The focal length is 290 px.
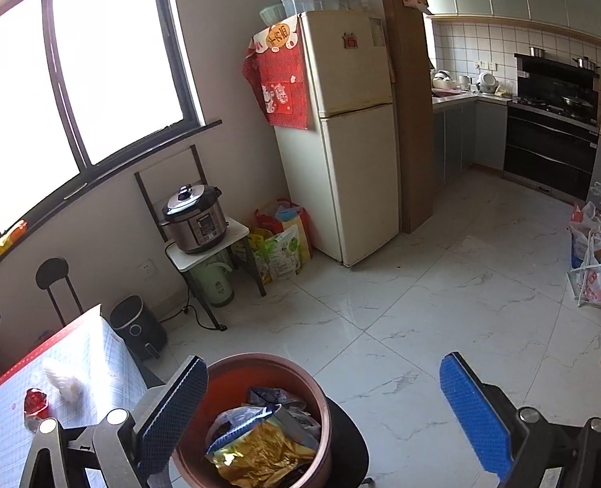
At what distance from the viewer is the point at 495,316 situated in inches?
44.54

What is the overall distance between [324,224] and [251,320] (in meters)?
0.659

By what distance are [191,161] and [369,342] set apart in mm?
1306

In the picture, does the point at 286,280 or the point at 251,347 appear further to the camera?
the point at 286,280

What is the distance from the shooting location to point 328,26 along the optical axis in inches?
38.10

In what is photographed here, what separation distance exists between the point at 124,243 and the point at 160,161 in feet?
1.573

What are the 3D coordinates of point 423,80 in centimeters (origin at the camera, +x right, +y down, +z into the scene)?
(68.9, -98.1, 137.7)

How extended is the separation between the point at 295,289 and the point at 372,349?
583 mm

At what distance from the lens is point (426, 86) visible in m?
1.411

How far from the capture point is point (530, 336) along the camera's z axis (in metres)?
0.981

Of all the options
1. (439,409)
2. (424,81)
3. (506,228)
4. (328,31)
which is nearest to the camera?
(439,409)

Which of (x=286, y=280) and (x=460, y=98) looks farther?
(x=460, y=98)

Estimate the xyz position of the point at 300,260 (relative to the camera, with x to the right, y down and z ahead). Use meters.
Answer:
(-0.002, 0.100, 1.721)

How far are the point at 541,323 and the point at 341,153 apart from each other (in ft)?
4.270

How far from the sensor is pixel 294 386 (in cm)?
43.3

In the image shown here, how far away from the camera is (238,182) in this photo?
1.690m

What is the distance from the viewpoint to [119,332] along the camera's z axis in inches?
47.97

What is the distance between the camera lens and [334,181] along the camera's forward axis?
4.411 feet

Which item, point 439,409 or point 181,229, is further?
point 181,229

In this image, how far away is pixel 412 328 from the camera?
1215mm

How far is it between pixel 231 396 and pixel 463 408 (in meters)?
0.471

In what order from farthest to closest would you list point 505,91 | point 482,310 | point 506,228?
point 505,91 → point 506,228 → point 482,310

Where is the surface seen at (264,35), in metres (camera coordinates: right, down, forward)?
(-0.202, -1.060, 1.168)
